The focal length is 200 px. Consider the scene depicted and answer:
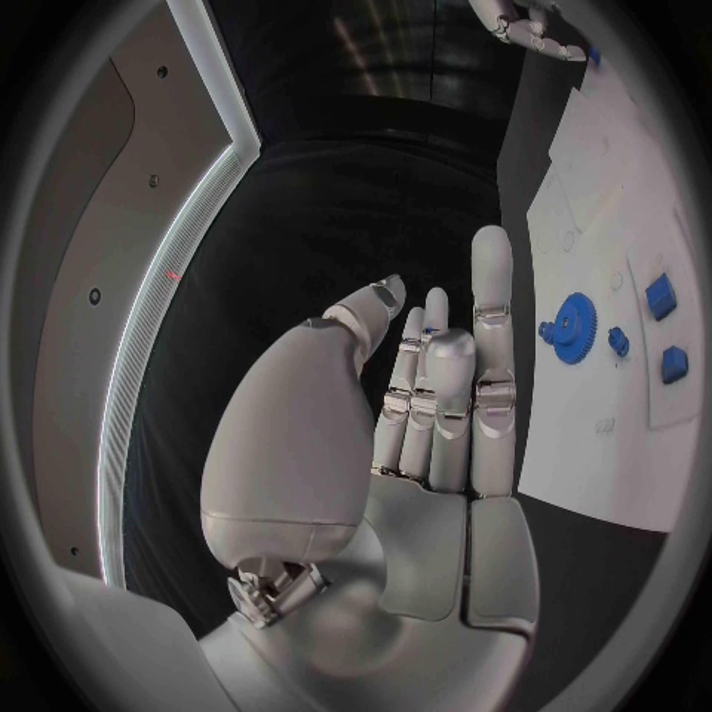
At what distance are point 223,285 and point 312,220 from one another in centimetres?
50.0

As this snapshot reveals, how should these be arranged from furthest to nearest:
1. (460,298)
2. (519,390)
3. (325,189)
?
1. (325,189)
2. (460,298)
3. (519,390)

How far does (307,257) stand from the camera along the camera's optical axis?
0.761 m

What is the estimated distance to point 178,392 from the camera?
2.413ft

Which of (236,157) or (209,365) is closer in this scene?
(209,365)

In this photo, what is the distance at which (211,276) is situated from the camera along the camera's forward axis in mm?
878

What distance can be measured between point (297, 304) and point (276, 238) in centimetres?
34.7

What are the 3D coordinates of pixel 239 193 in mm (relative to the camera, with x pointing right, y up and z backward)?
(-800, 881, -1056)

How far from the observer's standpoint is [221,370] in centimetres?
71.5

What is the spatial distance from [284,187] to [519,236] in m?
1.124

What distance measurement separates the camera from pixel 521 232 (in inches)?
11.57

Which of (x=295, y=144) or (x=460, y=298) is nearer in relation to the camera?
(x=460, y=298)

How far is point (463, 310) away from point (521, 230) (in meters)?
0.306

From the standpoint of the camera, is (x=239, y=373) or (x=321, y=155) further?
(x=321, y=155)

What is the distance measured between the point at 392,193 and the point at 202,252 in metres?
1.131

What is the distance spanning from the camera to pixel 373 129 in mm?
841

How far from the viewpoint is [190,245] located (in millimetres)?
979

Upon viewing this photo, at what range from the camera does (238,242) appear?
89.5 cm

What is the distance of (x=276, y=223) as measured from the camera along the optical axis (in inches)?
33.90

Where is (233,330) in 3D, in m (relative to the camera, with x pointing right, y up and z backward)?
(-0.521, 0.089, -0.749)

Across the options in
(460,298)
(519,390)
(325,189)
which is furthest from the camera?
(325,189)

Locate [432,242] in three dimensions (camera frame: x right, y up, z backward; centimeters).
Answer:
(27.2, 33.5, -66.8)

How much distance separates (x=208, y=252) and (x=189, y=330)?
407 mm
